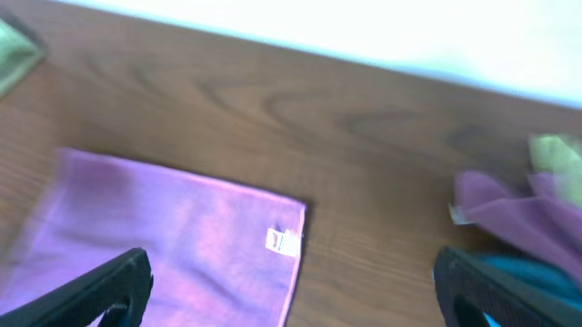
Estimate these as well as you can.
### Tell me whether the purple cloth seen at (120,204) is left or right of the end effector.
left

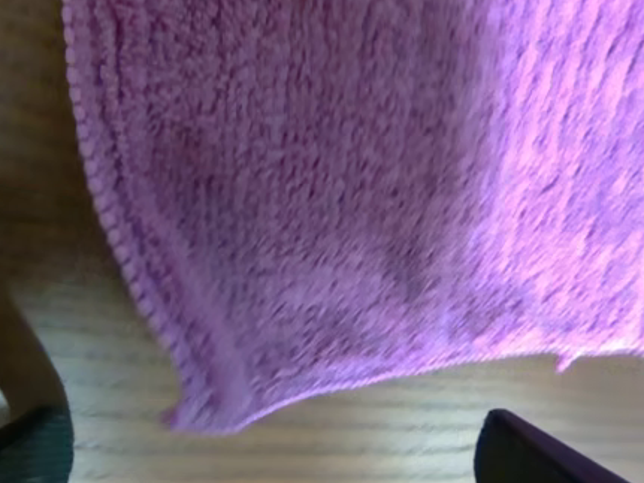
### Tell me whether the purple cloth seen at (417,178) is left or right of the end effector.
right

